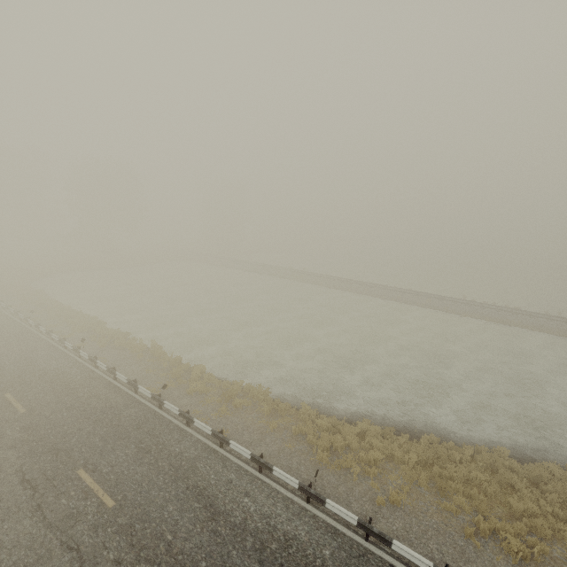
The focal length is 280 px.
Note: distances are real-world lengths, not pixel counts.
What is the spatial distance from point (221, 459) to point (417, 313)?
28.3 metres

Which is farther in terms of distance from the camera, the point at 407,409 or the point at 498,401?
the point at 498,401

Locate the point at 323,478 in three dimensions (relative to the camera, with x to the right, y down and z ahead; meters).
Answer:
(1.51, 7.34, 10.65)

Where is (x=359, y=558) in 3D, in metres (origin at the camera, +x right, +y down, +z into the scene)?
(2.15, 7.81, 8.05)

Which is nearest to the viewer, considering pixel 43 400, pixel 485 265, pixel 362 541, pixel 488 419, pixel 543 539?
pixel 362 541

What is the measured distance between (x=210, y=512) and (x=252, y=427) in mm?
4160

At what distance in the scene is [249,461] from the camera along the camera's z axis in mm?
11188

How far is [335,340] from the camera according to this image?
2406cm

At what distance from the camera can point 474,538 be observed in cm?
874

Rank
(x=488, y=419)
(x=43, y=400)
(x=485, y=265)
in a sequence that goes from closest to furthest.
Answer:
1. (x=43, y=400)
2. (x=488, y=419)
3. (x=485, y=265)

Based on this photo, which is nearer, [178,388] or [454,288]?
[178,388]

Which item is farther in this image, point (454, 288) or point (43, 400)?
point (454, 288)

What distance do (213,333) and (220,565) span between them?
681 inches

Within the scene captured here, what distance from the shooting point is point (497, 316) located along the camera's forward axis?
3003 centimetres

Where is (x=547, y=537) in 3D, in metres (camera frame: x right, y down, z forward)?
(8.32, 8.02, 8.95)

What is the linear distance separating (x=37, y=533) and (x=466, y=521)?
1322cm

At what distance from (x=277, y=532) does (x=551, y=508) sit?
9613mm

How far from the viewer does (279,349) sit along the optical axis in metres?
21.9

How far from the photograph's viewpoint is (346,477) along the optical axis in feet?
35.2

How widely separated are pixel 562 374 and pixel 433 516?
1854cm

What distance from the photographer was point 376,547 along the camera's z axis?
8.38 metres
